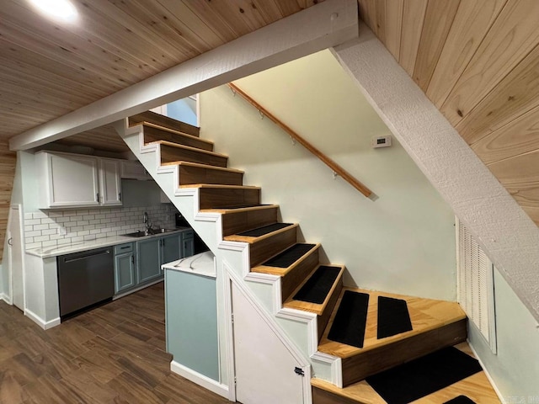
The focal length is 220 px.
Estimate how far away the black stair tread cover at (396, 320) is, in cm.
163.6
